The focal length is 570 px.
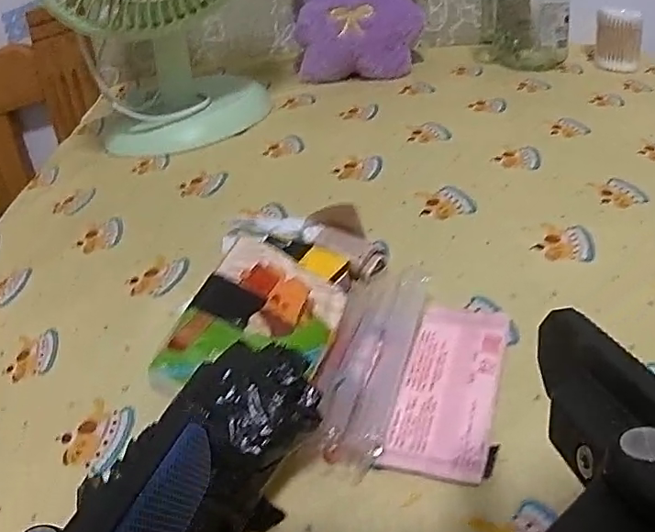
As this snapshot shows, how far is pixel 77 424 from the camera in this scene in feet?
0.783

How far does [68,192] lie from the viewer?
1.480ft

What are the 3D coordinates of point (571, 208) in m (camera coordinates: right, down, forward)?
(0.152, -0.037, 0.331)

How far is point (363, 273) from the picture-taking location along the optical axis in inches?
11.25

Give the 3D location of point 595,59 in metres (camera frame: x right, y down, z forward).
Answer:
(0.310, -0.249, 0.583)

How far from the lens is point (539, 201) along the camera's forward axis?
1.124ft

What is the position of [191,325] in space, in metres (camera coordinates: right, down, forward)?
(-0.051, 0.022, 0.208)

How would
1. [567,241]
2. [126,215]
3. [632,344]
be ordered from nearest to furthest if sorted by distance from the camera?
[632,344] → [567,241] → [126,215]

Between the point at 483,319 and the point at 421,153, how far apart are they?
0.654ft

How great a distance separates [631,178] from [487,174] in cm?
10.5

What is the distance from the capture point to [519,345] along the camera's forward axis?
0.243 metres

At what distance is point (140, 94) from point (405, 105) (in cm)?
26.7

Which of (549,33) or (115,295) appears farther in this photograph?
(549,33)

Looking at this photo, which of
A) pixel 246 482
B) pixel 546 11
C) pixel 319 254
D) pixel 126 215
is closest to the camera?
pixel 246 482

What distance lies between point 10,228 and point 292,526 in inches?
13.99

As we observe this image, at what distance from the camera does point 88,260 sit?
1.156 feet

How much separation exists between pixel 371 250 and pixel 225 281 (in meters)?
0.096

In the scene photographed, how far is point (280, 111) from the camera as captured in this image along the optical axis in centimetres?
53.5

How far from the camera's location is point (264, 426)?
17.1cm

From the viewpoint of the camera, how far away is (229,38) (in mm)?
663

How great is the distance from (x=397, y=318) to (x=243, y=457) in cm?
9.6

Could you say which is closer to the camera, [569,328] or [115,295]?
[569,328]

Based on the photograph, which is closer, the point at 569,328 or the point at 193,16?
the point at 569,328
